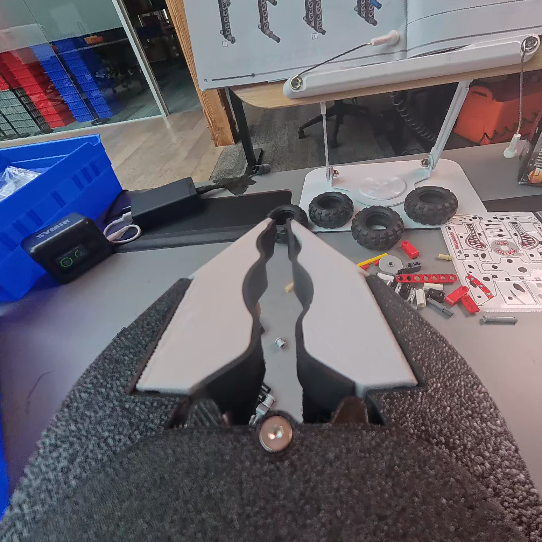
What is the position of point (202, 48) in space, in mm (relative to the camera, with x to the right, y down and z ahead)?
(-63, -212, 258)

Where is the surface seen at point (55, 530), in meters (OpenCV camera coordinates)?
(-0.031, 0.037, 0.046)

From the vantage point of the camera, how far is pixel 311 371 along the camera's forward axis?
7.5 cm

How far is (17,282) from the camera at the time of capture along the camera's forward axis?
37.0cm

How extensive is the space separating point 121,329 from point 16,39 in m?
4.804

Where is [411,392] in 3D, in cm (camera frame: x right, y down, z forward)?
(3.2, 2.7, 6.3)

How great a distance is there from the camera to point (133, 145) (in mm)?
2950

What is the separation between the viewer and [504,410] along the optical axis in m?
0.185

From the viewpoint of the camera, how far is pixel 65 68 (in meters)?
3.528

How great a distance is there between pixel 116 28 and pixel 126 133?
42.94 inches

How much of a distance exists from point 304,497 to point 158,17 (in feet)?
14.933

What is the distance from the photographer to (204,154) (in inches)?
94.96

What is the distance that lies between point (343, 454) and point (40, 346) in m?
0.367

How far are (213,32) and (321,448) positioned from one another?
0.329 meters

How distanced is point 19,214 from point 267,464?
1.481 feet

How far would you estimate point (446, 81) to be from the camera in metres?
0.240

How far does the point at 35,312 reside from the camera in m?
0.356

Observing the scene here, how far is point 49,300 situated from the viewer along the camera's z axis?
0.367m
